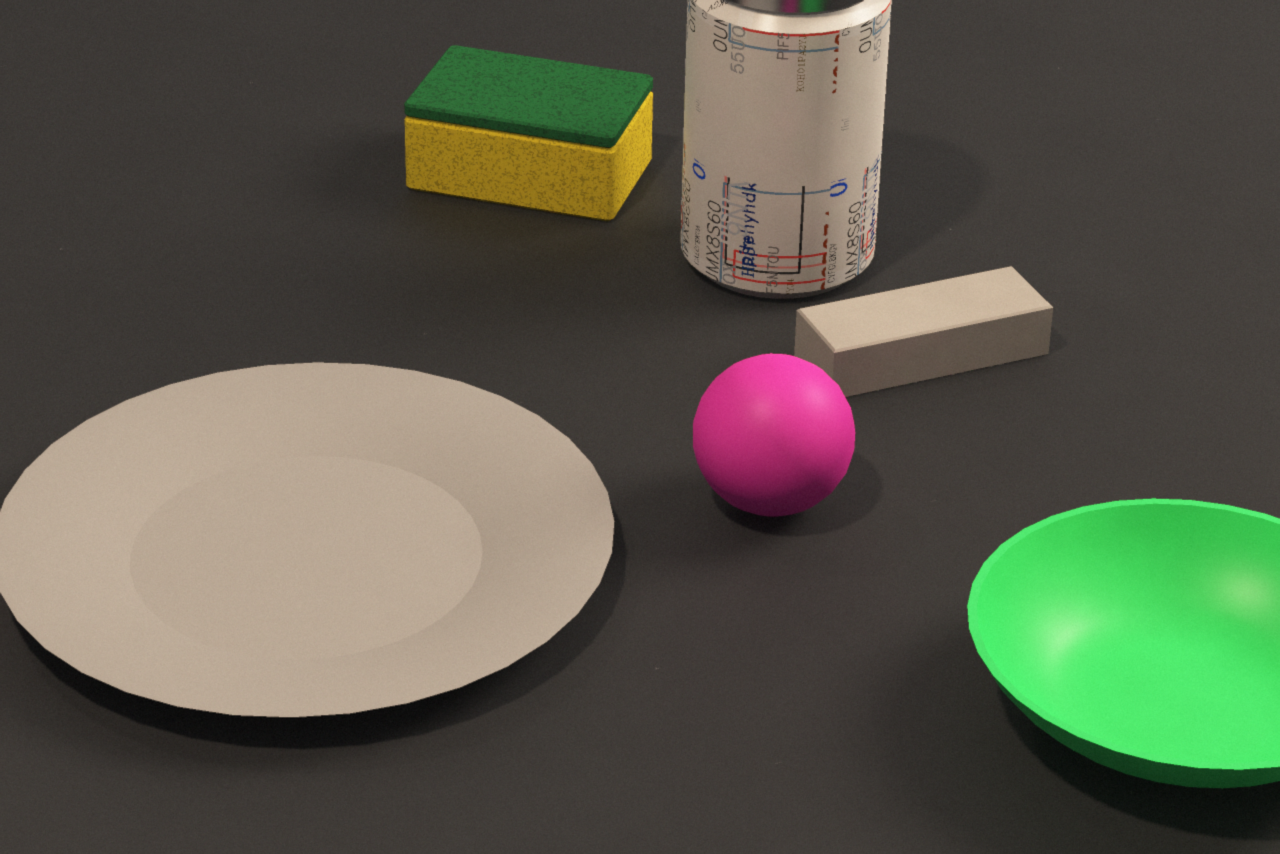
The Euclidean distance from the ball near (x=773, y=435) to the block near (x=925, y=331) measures twelve centimetres.
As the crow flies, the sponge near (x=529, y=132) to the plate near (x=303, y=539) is twenty-five centimetres.
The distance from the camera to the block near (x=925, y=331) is one hundred eighteen centimetres.
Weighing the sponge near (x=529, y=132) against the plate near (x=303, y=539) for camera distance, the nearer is the plate.
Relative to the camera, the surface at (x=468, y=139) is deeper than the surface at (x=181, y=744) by twenty-eight centimetres.
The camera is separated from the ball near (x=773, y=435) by one hundred eight centimetres.
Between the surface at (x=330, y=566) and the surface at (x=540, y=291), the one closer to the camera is the surface at (x=330, y=566).
